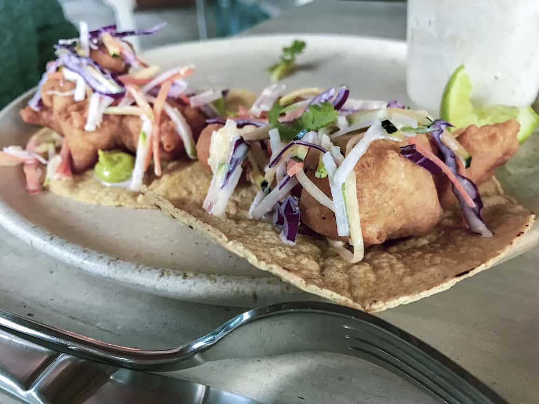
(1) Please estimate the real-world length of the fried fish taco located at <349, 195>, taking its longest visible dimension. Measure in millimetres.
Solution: 143 millimeters
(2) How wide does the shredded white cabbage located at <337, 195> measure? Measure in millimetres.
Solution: 4 millimeters
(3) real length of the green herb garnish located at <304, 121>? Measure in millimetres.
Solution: 25 millimeters
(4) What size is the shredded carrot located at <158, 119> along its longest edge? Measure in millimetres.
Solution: 45 millimeters
